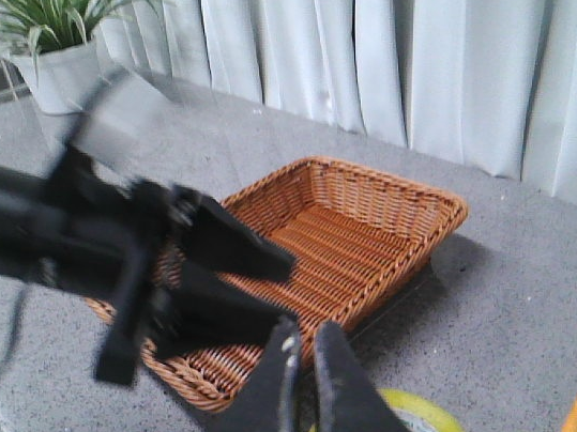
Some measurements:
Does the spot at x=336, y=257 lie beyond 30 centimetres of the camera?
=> yes
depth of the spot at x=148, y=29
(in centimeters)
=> 125.2 centimetres
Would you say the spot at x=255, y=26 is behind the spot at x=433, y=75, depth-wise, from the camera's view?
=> yes
